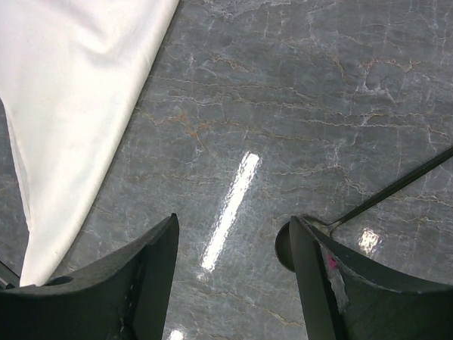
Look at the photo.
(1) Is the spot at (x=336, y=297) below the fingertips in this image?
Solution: yes
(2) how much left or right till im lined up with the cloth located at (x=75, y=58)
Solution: left by 208 mm
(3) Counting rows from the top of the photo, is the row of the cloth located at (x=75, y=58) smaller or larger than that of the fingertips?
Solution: smaller
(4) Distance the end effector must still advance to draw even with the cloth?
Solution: approximately 292 mm
